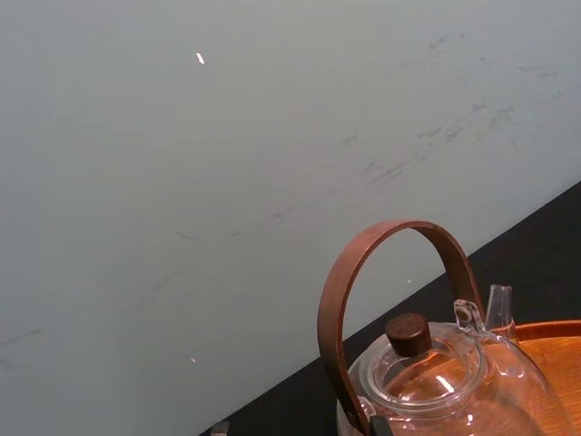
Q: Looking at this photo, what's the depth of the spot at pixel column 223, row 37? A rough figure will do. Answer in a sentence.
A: I'd estimate 355mm.
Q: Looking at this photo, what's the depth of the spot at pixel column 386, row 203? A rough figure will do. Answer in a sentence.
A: I'd estimate 439mm.
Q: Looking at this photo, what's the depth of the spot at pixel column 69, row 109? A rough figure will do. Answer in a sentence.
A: I'd estimate 331mm.
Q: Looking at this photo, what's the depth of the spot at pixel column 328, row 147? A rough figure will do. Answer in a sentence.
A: I'd estimate 406mm.
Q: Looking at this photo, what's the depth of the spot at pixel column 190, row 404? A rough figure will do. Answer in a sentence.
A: I'd estimate 409mm.
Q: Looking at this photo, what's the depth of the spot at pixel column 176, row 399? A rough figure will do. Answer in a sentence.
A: I'd estimate 403mm.
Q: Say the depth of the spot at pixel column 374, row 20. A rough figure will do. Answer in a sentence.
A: I'd say 395mm.
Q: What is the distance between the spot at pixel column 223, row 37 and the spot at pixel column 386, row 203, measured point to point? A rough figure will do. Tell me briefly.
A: Around 257mm, point to point.
